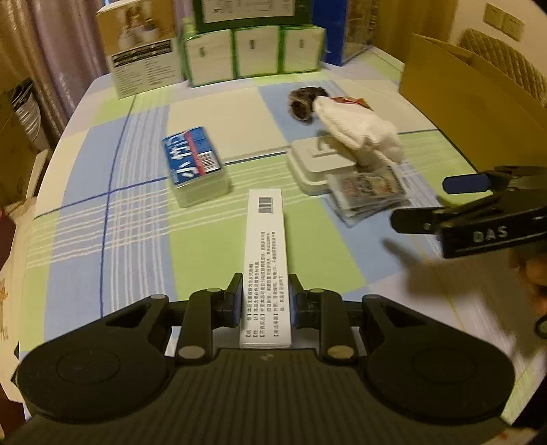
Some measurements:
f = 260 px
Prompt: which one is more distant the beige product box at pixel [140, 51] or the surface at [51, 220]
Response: the beige product box at pixel [140, 51]

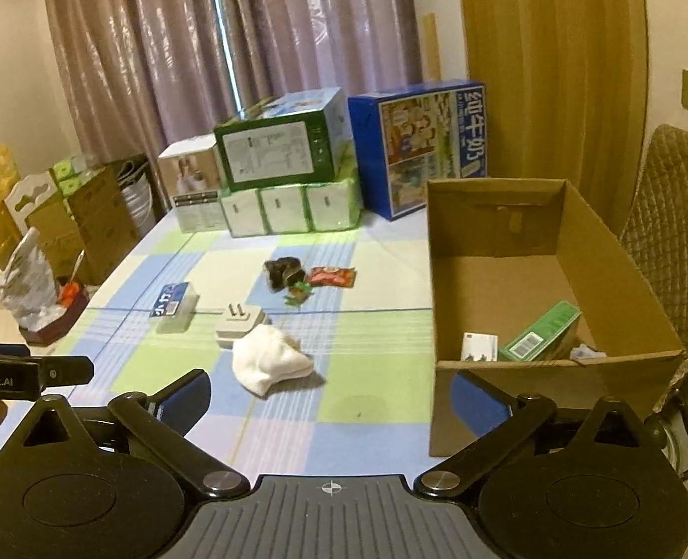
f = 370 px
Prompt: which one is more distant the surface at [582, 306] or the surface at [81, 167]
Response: the surface at [81, 167]

